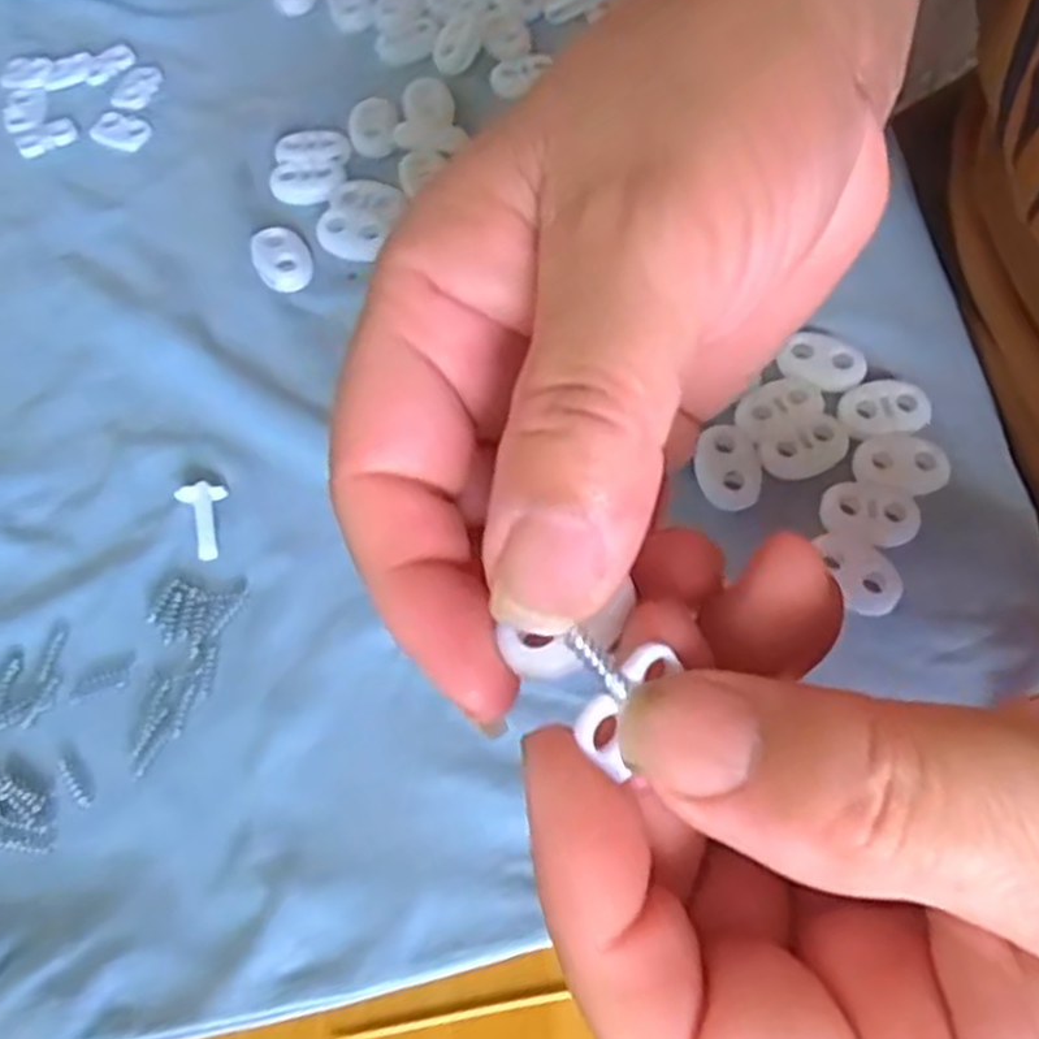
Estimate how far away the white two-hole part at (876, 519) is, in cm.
21.7
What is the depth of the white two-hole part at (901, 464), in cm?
22.4
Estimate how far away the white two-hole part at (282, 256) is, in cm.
26.0
